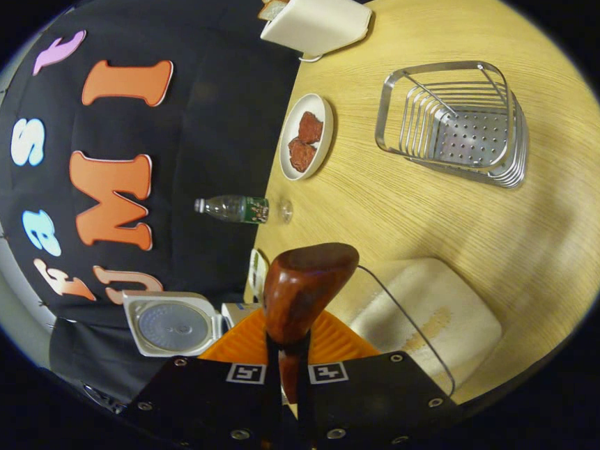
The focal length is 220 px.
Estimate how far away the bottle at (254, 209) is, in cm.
49.0
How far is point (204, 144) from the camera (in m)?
0.595
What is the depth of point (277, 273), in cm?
8.3
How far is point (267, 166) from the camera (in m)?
0.691
